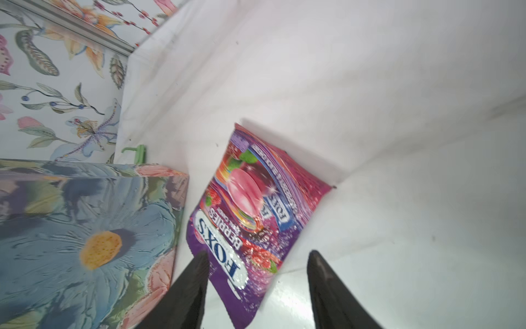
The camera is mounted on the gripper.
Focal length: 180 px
Operator: Current distance from fingertips to the glossy purple berry-printed snack packet at pixel (262, 196)?
A. 6.0 cm
B. 8.7 cm
Robot: B
